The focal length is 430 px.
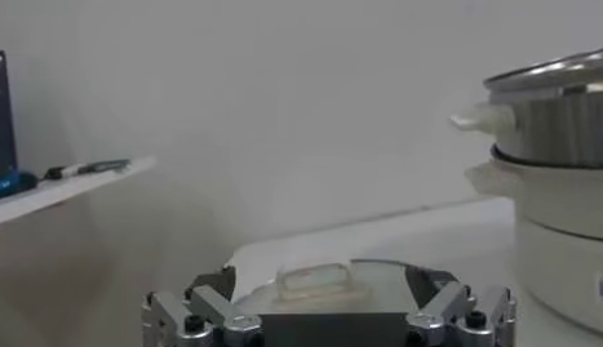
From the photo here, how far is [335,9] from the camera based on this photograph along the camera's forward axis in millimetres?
733

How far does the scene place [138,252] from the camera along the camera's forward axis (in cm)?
88.0

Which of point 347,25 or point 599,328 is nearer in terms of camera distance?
point 599,328

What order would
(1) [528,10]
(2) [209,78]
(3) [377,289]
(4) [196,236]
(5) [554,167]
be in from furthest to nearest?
(4) [196,236] → (2) [209,78] → (1) [528,10] → (3) [377,289] → (5) [554,167]

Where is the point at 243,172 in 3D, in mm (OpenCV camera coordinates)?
(-112, -2, 816)

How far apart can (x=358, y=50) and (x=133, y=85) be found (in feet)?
1.411

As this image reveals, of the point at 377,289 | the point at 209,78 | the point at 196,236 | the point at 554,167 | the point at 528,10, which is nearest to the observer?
the point at 554,167

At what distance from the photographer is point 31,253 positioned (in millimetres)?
914

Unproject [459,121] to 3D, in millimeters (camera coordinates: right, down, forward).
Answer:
(144, -47, 387)

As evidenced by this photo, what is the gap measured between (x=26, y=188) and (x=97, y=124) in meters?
0.293

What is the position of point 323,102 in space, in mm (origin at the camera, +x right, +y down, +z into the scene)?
(39, -128, 768)

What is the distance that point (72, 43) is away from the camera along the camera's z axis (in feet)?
2.666

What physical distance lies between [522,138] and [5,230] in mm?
1009

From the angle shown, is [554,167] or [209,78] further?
[209,78]

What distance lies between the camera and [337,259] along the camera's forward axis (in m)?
0.649

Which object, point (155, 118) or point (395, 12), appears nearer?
point (395, 12)

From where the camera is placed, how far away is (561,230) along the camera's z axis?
0.354m

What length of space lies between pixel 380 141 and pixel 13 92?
0.737m

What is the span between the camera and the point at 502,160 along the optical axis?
1.279 ft

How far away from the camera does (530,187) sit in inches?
14.37

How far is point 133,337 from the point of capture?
36.32 inches

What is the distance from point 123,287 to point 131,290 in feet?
0.062

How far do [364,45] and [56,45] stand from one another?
1.948ft
